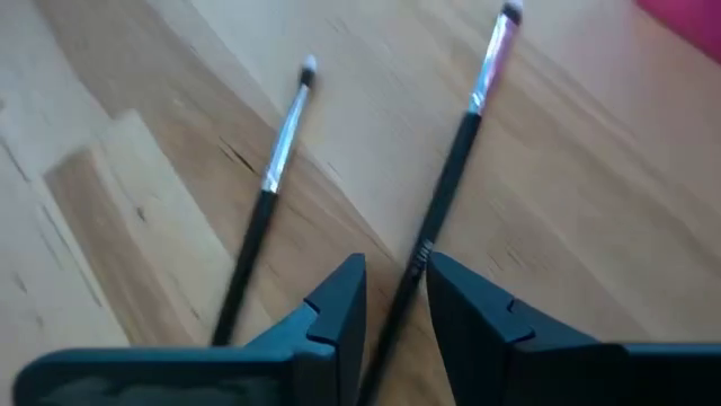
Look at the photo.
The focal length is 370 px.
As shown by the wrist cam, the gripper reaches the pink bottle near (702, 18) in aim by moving up.
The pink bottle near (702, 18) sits 11.7 centimeters from the camera.
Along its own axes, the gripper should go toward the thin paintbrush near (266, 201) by 4.5 centimeters left and 1.2 centimeters up.
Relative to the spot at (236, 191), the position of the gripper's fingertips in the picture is lower.
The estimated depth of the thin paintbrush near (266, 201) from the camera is 12.5 centimeters.
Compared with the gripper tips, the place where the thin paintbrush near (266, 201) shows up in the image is higher.
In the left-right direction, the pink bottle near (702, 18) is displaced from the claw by 9.8 centimeters right.
